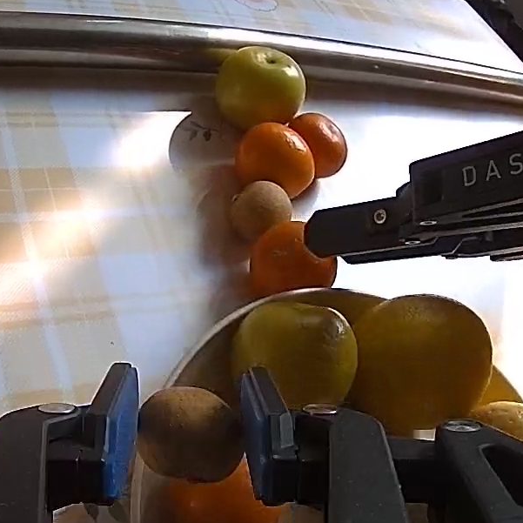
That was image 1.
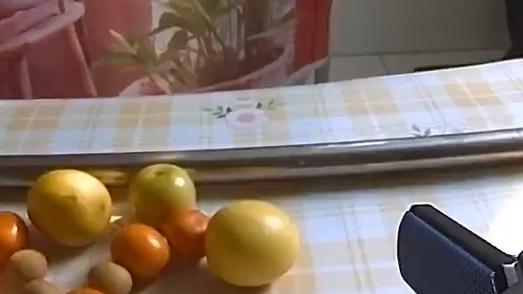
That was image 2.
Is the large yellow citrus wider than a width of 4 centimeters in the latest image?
Yep.
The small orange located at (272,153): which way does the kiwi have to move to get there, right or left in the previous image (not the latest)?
Right.
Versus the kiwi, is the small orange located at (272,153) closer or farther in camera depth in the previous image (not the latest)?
Farther.
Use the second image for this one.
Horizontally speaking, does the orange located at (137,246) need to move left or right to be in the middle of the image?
Right.
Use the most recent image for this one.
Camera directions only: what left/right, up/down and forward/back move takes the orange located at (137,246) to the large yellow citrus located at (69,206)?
Left: 4.7 centimeters, up: 2.3 centimeters, forward: 1.7 centimeters.
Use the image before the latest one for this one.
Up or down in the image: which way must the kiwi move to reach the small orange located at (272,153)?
Up.
